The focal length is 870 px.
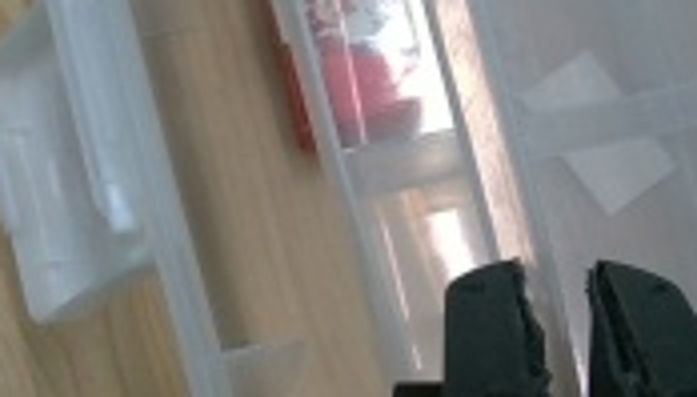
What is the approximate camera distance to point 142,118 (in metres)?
0.187

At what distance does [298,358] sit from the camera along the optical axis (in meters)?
0.271

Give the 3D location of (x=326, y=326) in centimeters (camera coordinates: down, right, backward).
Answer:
(4.0, -0.6, -27.4)

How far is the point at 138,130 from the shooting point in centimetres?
18.6

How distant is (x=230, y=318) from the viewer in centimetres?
27.3

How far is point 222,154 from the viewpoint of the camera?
28.9cm

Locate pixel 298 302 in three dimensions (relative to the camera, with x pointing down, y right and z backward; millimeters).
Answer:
(33, -15, -276)

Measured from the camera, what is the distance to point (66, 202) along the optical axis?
21.4 cm

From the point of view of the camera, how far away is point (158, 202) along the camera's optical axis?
0.183m

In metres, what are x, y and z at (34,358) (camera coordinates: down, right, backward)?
(0.047, -0.090, -0.266)

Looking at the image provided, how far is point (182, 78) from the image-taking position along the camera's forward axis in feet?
0.968

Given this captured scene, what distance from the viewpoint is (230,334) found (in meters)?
0.272
